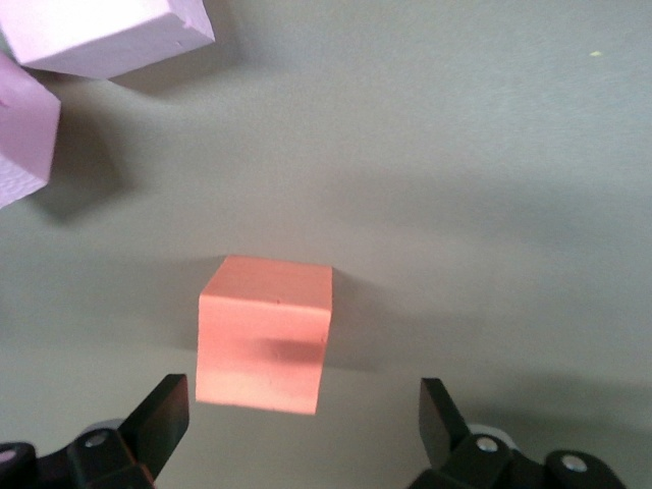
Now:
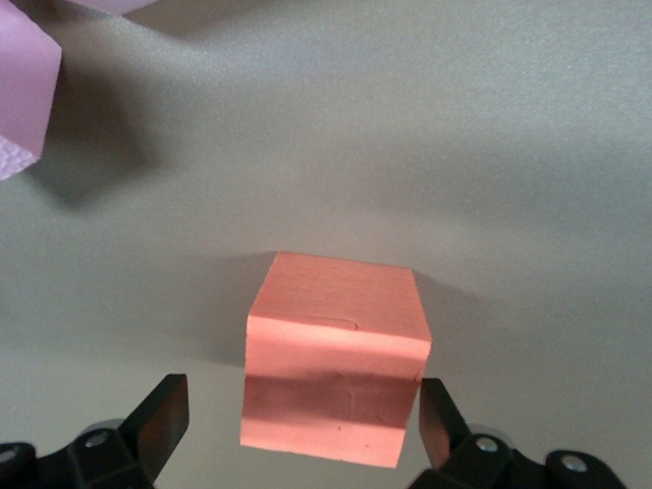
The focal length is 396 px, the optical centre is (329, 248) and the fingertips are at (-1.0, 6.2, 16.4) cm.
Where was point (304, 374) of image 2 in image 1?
[242, 339]
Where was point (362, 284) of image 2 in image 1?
[290, 276]
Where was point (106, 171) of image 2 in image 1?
[92, 194]
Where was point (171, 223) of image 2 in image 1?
[143, 234]
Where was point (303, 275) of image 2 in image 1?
[245, 270]
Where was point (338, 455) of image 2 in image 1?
[271, 405]
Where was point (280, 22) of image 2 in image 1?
[226, 85]
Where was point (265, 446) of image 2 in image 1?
[215, 401]
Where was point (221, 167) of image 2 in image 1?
[183, 190]
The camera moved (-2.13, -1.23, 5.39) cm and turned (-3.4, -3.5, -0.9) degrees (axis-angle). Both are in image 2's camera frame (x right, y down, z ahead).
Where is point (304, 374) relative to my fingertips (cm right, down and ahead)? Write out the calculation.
Match in image 1: (242, 339)
Lens distortion: small
With the camera's turn undone = (242, 339) rotated by (3.4, 3.5, 0.9) degrees = (267, 313)
Parallax in y = 313 - 374 = -61 px
Pixels from centre = 313 - 248 = 65 px
Depth = (focal length · move down - pixels from centre · move ahead) / parallax = (396 · (-1.23) - 65 · 5.39) / (-61) = (-487.08 - 350.35) / (-61) = -837.43 / (-61) = 13.7 cm
Right of the camera = (x - centre x) · depth / focal length = (304 - 329) · 13.7 / 396 = -0.9 cm
Down from the camera = (y - centre y) · depth / focal length = (374 - 248) · 13.7 / 396 = 4.4 cm
Offset = (right, down, depth) - fingertips = (-0.9, 4.4, 13.7) - (-1.0, 6.2, 16.4) = (0.1, -1.8, -2.7) cm
If I closed now, would that point be between the fingertips? no
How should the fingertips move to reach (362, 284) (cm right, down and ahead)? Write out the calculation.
Match in image 1: (290, 276)
Lens distortion: small
With the camera's turn undone = (290, 276) rotated by (3.4, 3.5, 0.9) degrees = (314, 252)
Parallax in x = 314 - 362 = -48 px
Pixels from centre = 314 - 329 = -15 px
Depth = (focal length · move right - pixels from centre · move ahead) / parallax = (396 · (-2.13) - (-15) · 5.39) / (-48) = (-843.48 - (-80.85)) / (-48) = -762.63 / (-48) = 15.9 cm
Right of the camera = (x - centre x) · depth / focal length = (362 - 329) · 15.9 / 396 = 1.3 cm
Down from the camera = (y - centre y) · depth / focal length = (284 - 248) · 15.9 / 396 = 1.4 cm
Offset = (right, down, depth) - fingertips = (1.3, 1.4, 15.9) - (-1.0, 6.2, 16.4) = (2.3, -4.8, -0.5) cm
If I closed now, would that point be between the fingertips? no
